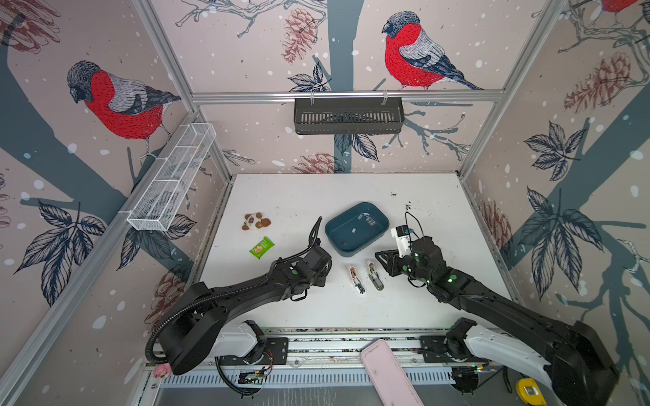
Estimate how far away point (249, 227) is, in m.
1.016
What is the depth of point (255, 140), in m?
1.136
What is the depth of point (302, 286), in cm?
62.5
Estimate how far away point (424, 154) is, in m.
1.204
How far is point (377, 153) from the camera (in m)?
1.196
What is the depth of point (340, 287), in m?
0.881
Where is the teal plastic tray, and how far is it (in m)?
(359, 226), 1.041 m
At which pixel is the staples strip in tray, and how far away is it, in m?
(367, 216), 1.063 m
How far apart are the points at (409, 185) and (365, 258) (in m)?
0.445
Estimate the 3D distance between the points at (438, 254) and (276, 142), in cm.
83.3
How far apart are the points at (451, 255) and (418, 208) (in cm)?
23.8
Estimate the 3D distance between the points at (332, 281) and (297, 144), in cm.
62.9
